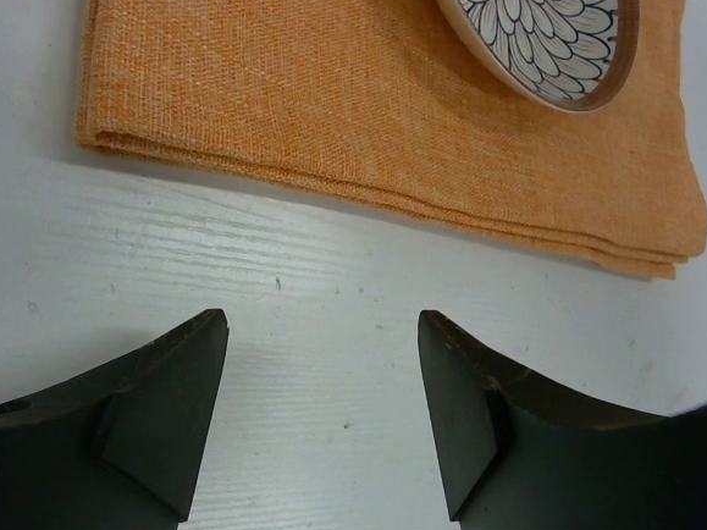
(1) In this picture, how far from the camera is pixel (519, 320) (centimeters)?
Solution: That's 29.3 cm.
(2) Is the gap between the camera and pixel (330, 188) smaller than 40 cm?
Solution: yes
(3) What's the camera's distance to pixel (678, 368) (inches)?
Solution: 16.1 in.
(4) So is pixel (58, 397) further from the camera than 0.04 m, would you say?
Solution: yes
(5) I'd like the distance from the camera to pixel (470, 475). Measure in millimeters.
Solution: 94 mm.
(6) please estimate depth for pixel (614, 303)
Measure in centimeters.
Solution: Somewhere near 35.8 cm.
